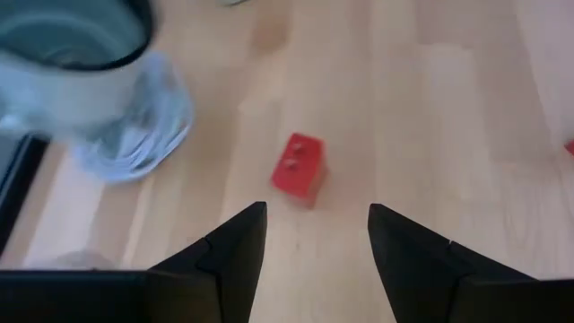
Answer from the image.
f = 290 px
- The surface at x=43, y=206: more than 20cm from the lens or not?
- yep
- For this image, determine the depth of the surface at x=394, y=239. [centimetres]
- Relative to the camera, the surface at x=394, y=239 sits at a depth of 8.4cm.
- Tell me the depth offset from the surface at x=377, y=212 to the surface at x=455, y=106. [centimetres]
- The extra depth of the surface at x=455, y=106 over the surface at x=377, y=212 is 16.7cm.
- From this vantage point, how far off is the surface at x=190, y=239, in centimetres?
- The camera sees the surface at x=190, y=239 at a depth of 26.9cm.
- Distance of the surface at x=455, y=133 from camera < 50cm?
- yep
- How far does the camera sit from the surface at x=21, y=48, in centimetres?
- The surface at x=21, y=48 is at a depth of 21.8cm.
